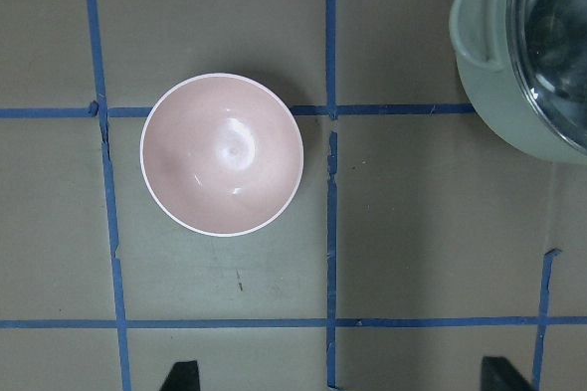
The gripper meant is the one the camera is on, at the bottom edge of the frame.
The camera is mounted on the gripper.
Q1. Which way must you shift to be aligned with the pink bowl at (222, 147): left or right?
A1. left

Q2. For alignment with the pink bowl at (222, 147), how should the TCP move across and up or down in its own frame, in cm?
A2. left by 9.7 cm, up by 8.2 cm

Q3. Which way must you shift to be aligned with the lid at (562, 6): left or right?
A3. right

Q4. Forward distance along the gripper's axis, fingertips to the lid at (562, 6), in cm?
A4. 28.2 cm

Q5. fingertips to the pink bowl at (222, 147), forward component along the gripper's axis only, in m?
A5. 0.329 m

